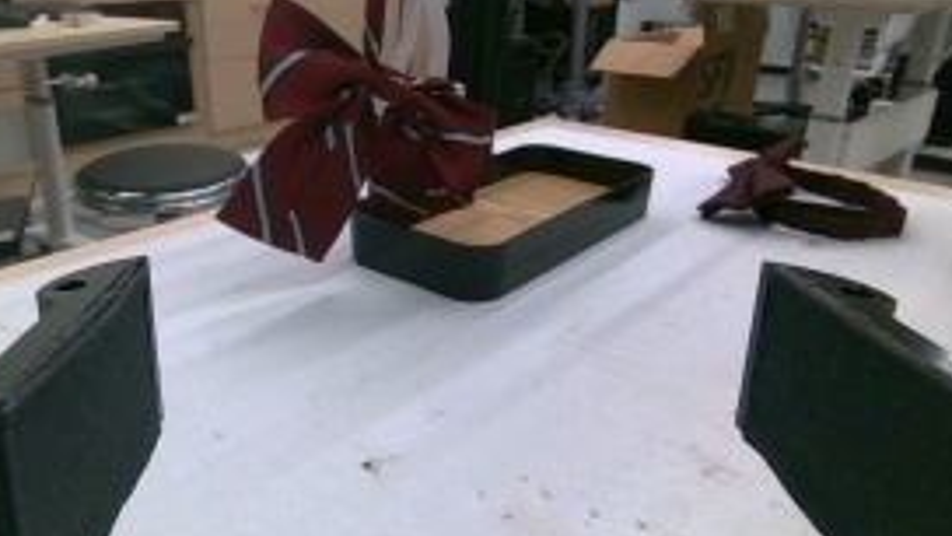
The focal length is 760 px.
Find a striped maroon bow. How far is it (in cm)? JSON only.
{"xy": [383, 148], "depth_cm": 37.4}
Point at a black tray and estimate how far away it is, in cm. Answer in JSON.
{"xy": [470, 275], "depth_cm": 37.1}
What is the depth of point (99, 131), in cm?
265.3
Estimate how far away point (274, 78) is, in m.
0.33
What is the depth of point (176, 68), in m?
2.83
